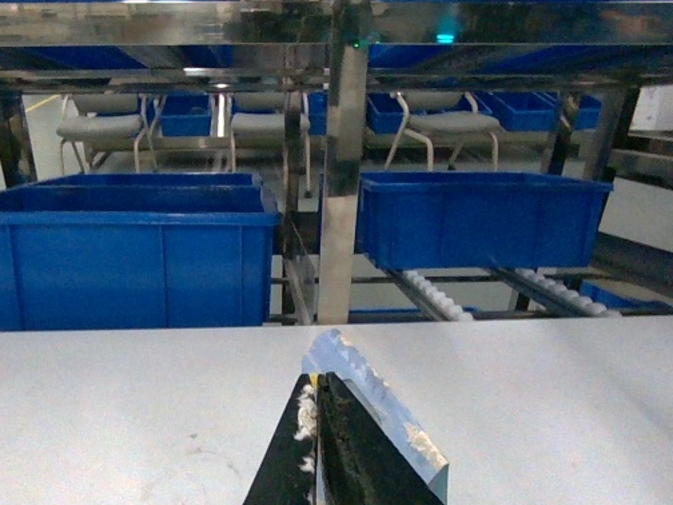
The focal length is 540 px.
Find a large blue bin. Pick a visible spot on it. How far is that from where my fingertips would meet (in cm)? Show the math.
Where the fingertips would meet: at (315, 390), depth ≈ 10.0 cm
Large blue bin: at (429, 219), depth ≈ 106.6 cm
Ahead = object depth - fingertip depth = 106.6 - 10.0 = 96.6 cm
Right of the fingertips ≈ 30.9 cm
Down from the fingertips ≈ -12.0 cm
Distance = √(ahead² + right² + down²) = √(96.6² + 30.9² + (-12.0)²) = 102.1 cm
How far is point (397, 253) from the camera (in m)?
1.09
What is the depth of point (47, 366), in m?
0.58
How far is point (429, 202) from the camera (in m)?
1.05
